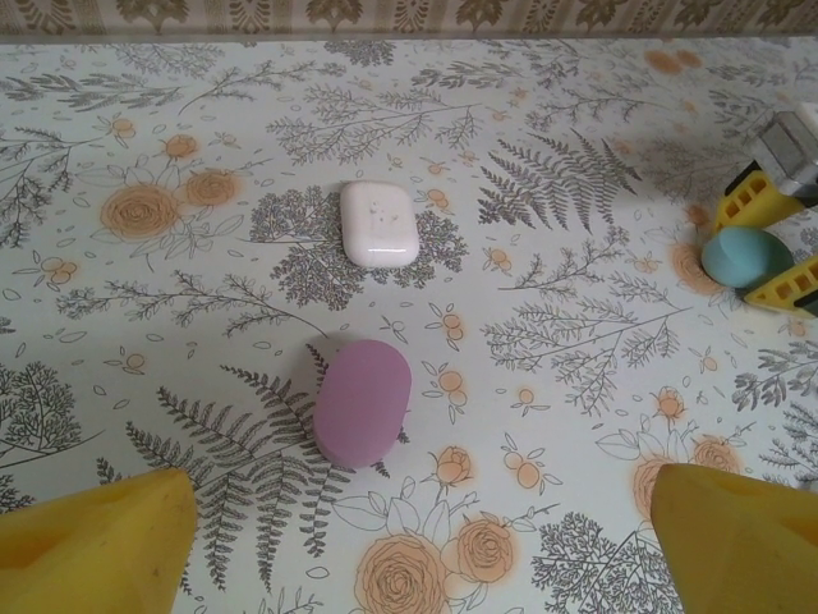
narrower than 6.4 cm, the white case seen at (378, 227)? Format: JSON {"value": true}
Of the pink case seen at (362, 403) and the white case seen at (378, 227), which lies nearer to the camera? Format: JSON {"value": "pink case"}
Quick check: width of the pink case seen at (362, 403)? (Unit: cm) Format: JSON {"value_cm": 3.9}
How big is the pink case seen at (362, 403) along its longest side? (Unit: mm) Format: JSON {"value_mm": 59}
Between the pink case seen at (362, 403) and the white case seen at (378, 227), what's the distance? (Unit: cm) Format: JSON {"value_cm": 10.7}
